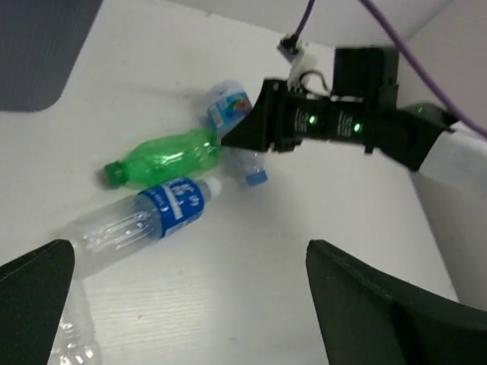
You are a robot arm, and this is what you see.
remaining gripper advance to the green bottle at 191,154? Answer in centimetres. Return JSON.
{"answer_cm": 30.1}
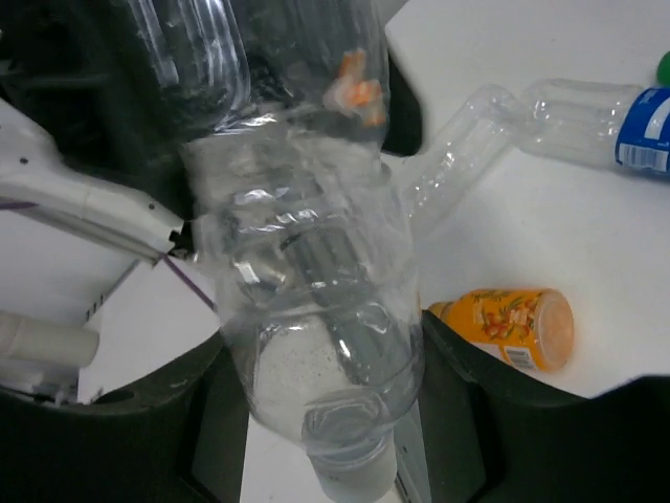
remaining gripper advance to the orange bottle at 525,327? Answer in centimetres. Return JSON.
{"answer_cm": 7.4}
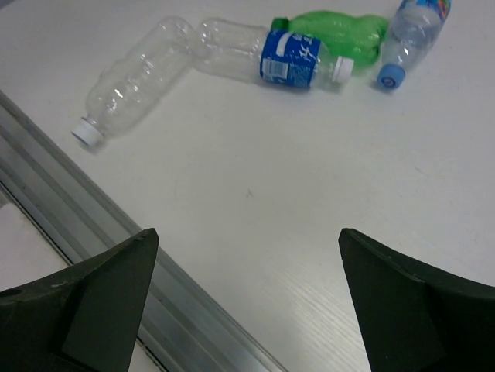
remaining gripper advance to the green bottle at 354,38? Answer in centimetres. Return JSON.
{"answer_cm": 33.3}
